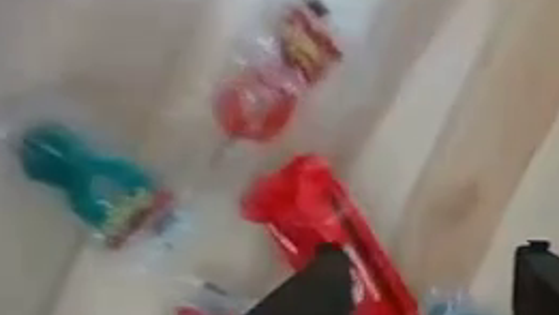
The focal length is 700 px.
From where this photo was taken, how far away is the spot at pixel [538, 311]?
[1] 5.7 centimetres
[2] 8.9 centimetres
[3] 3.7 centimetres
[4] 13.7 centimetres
[2] 8.9 centimetres

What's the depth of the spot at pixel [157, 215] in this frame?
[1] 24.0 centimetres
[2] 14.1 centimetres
[1] 24.0 centimetres

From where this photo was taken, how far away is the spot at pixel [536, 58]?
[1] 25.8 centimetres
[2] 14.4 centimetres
[1] 25.8 centimetres

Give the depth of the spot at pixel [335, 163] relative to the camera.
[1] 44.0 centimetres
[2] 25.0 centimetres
[2] 25.0 centimetres

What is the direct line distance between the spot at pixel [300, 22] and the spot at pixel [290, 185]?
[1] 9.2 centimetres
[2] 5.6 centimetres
[2] 5.6 centimetres

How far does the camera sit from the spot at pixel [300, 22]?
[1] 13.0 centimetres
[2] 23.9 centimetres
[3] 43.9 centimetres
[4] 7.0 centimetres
[2] 23.9 centimetres

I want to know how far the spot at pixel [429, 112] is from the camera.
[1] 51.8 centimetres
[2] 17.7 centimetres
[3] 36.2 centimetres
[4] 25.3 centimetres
[4] 25.3 centimetres

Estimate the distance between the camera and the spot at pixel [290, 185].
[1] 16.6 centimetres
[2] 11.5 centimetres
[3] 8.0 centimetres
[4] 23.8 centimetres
[4] 23.8 centimetres

